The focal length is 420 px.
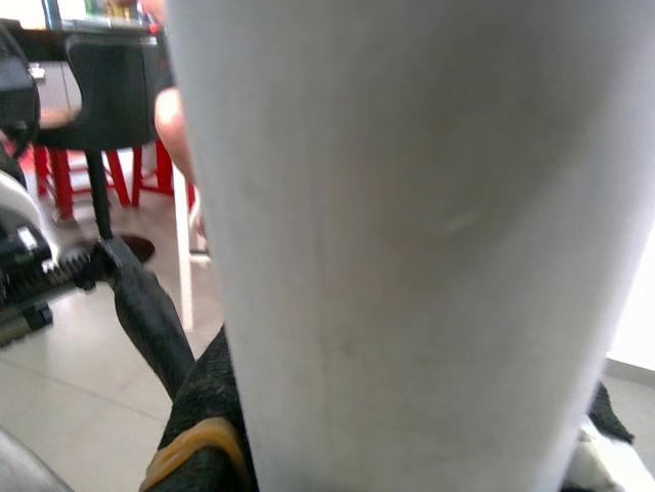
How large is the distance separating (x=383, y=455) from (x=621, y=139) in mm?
49

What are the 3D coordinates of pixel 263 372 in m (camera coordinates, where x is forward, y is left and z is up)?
(0.061, 0.009, -0.019)

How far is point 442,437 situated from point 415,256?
0.027 meters

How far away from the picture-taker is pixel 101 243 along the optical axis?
0.143 meters

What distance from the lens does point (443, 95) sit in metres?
0.042

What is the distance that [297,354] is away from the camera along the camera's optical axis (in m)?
0.056

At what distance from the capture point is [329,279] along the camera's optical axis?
5.0cm

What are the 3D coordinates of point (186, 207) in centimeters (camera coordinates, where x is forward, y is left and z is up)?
(105.0, 36.0, 9.0)

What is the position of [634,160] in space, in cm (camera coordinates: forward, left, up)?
(4.6, -3.5, 0.9)

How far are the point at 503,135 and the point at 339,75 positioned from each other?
0.060 feet

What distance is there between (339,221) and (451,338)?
2.0 cm

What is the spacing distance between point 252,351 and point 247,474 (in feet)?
0.066

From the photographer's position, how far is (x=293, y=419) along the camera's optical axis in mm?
60

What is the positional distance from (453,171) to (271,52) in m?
0.023

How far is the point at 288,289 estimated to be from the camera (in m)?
0.053

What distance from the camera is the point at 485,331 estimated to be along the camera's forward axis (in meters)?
0.050

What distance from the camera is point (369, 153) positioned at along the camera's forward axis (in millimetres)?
45

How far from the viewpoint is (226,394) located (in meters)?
0.066
